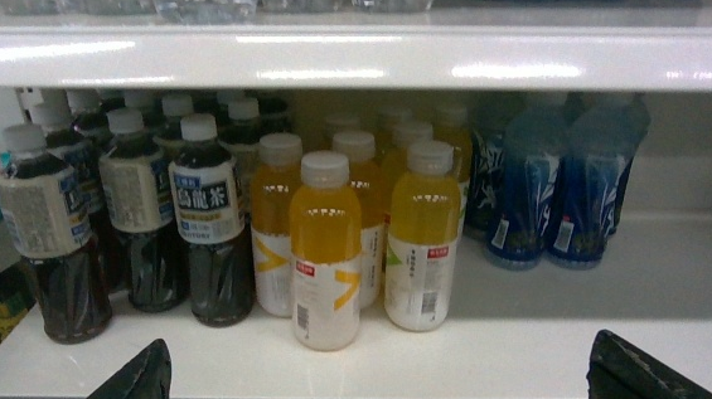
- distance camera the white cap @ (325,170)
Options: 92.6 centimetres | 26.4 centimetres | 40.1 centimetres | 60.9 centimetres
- 40.1 centimetres
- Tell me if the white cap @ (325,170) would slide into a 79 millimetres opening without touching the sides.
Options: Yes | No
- Yes
